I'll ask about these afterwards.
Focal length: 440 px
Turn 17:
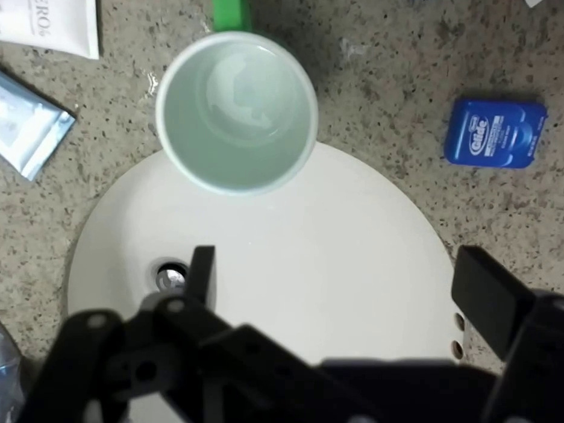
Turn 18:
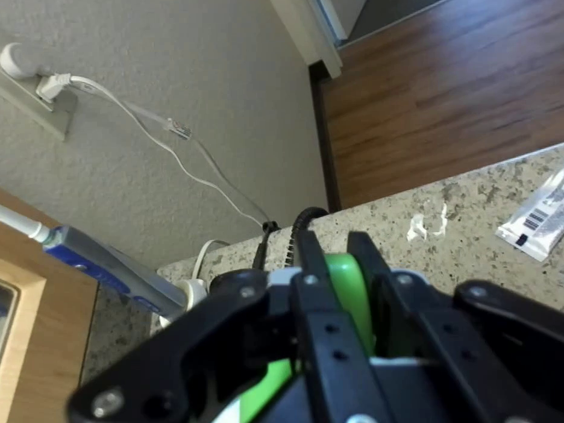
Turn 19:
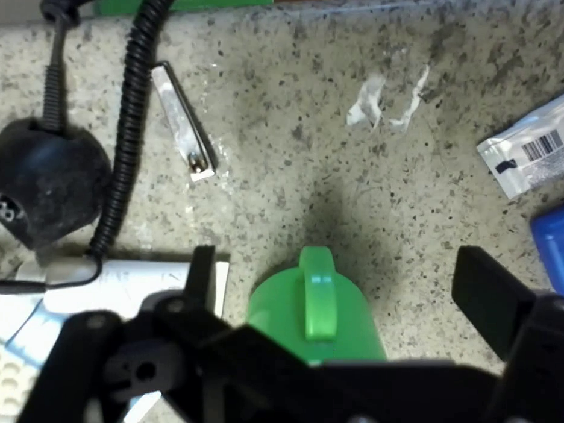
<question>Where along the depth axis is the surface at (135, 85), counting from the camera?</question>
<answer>Depth: 0.198 m.</answer>
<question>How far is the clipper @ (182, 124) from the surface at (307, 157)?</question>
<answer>About 0.065 m, straight-line.</answer>
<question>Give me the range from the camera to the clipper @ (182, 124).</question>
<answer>Maybe 0.210 m.</answer>
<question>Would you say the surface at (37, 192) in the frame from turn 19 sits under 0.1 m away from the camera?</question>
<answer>No</answer>
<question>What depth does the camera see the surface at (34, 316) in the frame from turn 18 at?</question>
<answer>Looks like 0.338 m.</answer>
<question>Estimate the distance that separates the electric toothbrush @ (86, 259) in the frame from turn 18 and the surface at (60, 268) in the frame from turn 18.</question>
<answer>Close to 0.066 m.</answer>
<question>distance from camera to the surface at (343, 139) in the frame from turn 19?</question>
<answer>Roughly 0.225 m.</answer>
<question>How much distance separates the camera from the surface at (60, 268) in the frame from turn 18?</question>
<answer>I'd estimate 0.374 m.</answer>
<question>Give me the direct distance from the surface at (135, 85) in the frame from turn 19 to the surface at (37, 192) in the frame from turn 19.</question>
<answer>Straight line: 0.067 m.</answer>
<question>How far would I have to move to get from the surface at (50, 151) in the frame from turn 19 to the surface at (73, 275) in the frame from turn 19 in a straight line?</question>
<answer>Just about 0.067 m.</answer>
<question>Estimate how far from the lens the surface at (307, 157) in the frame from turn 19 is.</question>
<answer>About 0.228 m.</answer>
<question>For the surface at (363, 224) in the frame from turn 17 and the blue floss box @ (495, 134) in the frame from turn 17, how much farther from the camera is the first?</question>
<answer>The surface at (363, 224) in the frame from turn 17 sits 0.051 m further back.</answer>
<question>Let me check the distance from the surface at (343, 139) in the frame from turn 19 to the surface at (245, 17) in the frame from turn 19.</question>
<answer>Looks like 0.075 m.</answer>
